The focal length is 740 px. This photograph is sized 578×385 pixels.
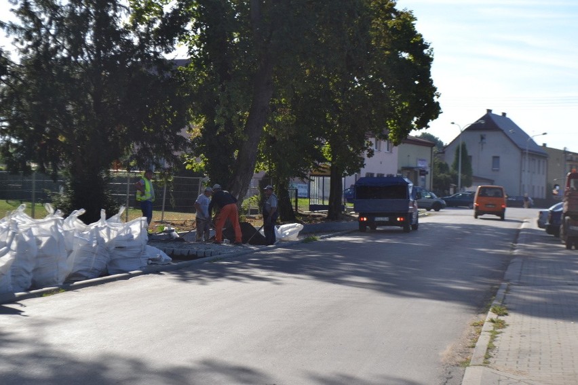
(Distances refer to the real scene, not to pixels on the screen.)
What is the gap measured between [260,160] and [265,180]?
5.05 m

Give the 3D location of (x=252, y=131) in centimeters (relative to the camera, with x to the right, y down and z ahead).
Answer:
(-119, -198, 2431)

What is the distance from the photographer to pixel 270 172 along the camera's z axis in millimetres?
30547

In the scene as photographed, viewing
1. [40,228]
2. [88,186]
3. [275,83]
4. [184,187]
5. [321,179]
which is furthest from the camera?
[321,179]

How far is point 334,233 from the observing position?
27.8 m

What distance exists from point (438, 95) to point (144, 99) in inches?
822

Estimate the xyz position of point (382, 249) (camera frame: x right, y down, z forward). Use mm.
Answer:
(2560, 1573, 20422)

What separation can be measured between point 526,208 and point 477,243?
179 ft

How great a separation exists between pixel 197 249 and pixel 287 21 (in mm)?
8335

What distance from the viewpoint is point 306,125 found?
3067 centimetres

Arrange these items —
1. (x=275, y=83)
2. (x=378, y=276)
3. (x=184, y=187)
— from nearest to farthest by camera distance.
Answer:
1. (x=378, y=276)
2. (x=275, y=83)
3. (x=184, y=187)

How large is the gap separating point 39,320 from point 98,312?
808 millimetres

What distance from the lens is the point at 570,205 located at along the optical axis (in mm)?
21859

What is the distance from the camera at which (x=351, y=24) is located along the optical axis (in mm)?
24312

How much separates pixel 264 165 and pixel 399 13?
39.8 ft

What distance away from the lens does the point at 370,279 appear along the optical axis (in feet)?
44.1

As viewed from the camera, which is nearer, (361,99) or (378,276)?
(378,276)

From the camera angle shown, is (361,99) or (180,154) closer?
(180,154)

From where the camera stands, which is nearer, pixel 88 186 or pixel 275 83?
pixel 88 186

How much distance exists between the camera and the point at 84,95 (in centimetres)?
2147

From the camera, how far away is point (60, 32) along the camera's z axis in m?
21.6

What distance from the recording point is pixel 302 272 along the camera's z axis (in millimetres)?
14500

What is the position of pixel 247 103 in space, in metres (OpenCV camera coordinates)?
(-1.29, -2.75, 22.95)
